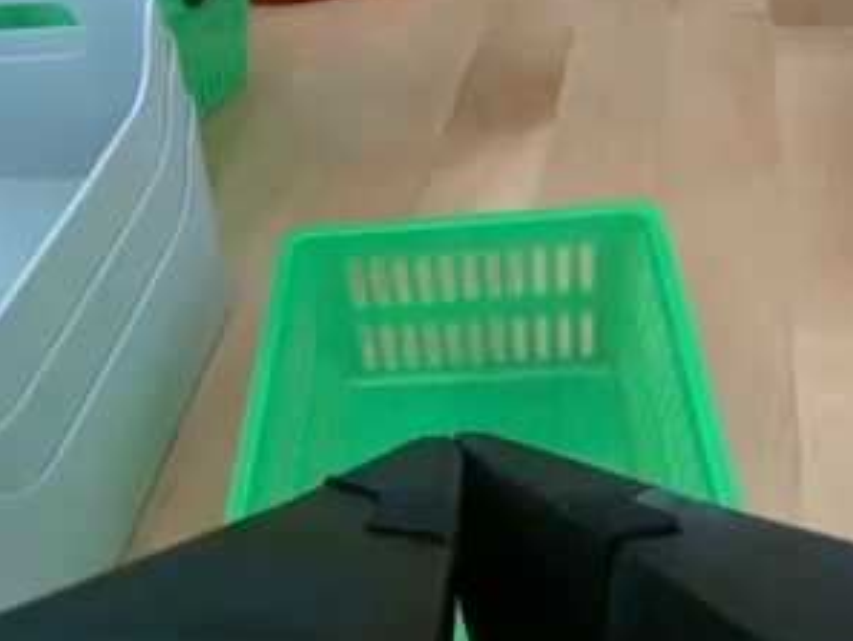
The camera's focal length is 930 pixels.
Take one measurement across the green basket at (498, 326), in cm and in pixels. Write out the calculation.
True size ≈ 11.7 cm
Edges: (258, 367), (697, 355)
Size in pixels = √((697 - 258)² + (367 - 355)²) = 439 px
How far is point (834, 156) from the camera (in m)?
0.390
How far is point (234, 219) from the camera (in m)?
0.409
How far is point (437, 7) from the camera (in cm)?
54.8
